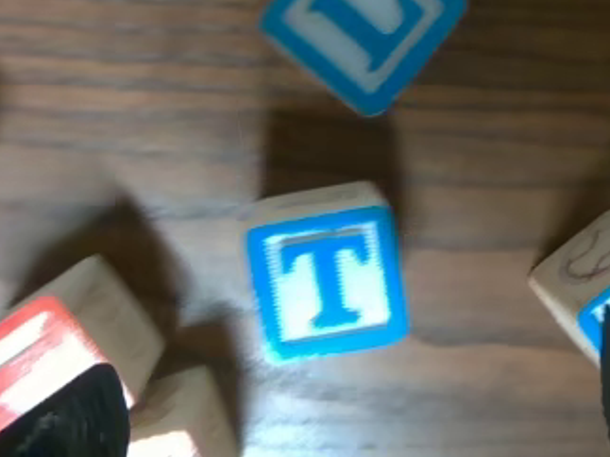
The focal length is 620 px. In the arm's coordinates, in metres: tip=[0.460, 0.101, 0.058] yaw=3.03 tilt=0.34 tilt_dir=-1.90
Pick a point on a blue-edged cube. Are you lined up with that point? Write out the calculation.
Blue-edged cube: at (321, 231)
Where the gripper would land: (338, 331)
Gap right in the picture ≈ -0.003 m
Gap up in the picture ≈ 0.021 m
Picture right, in the arm's axes = (cos(yaw), sin(yaw)) = (cos(3.03), sin(3.03)) = (-0.994, 0.111)
Picture up, in the arm's axes = (-sin(yaw), cos(yaw)) = (-0.111, -0.994)
Move = gap right × picture right + gap up × picture up = -0.003 × (-0.994, 0.111) + 0.021 × (-0.111, -0.994) = (0.001, -0.021) m
Target = tip + move = (0.460, 0.101) + (0.001, -0.021) = (0.461, 0.080) m
Distance to move = √(0.001² + (-0.021)²) = 0.021 m
Lined up (within 0.02 m)? 0.021 ≥ 0.02, so no
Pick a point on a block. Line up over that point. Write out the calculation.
Block: at (367, 6)
Where the gripper would land: (338, 331)
Gap right in the picture ≈ 0.005 m
Gap up in the picture ≈ 0.066 m
Picture right, in the arm's axes = (cos(yaw), sin(yaw)) = (cos(3.03), sin(3.03)) = (-0.994, 0.111)
Picture up, in the arm's axes = (-sin(yaw), cos(yaw)) = (-0.111, -0.994)
Move = gap right × picture right + gap up × picture up = 0.005 × (-0.994, 0.111) + 0.066 × (-0.111, -0.994) = (-0.012, -0.065) m
Target = tip + move = (0.460, 0.101) + (-0.012, -0.065) = (0.448, 0.036) m
Distance to move = √((-0.012)² + (-0.065)²) = 0.066 m
Lined up already (within 0.02 m)? 0.066 ≥ 0.02, so no
